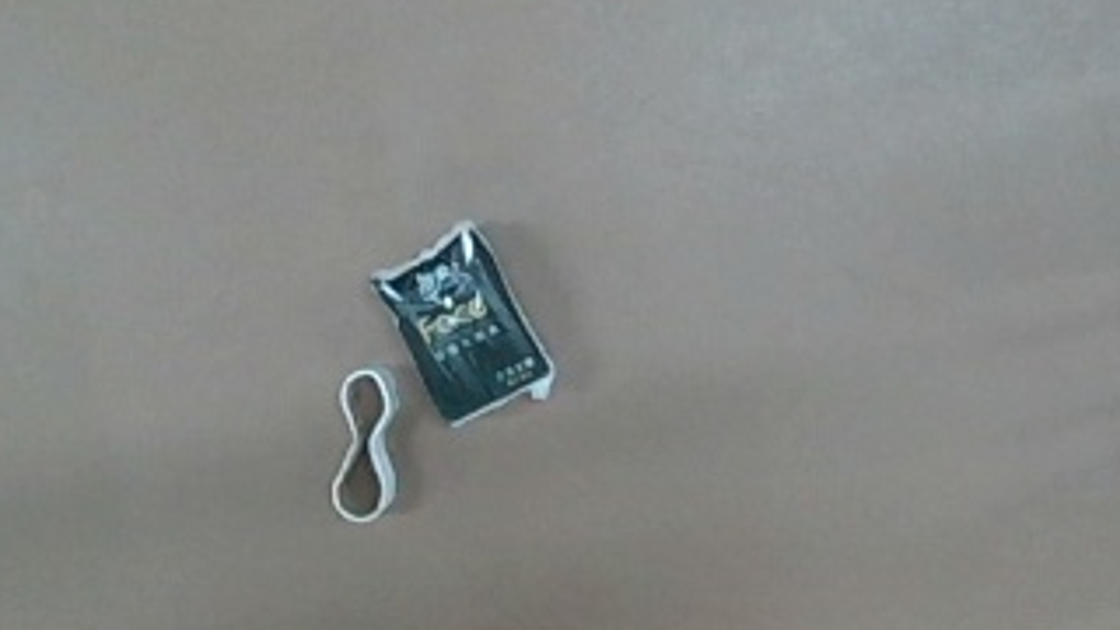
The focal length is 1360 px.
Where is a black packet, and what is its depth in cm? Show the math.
Location: (467, 337)
Edge pixels: (424, 254), (502, 399)
Size in the image = √((502 - 424)² + (399 - 254)²) = 165 px
Real size ≈ 7.1 cm
Depth = focal length × real size / size in the image = 1360 × 7.1 / 165 = 58.5 cm
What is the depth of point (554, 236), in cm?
60.9
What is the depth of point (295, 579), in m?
0.639
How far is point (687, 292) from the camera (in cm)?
61.1
